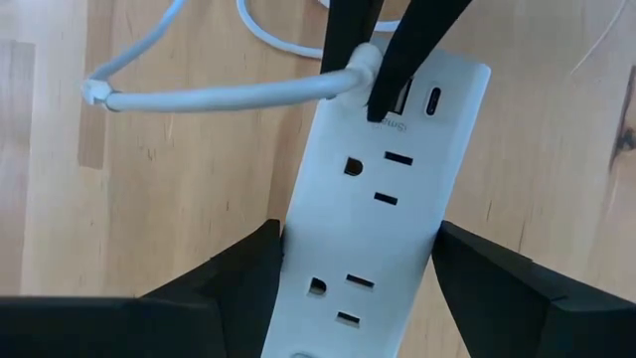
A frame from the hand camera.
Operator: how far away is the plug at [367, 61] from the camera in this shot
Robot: 7.3 cm.
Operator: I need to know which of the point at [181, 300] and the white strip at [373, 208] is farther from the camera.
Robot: The white strip at [373, 208].
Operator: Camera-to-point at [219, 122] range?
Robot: 15.0 cm.
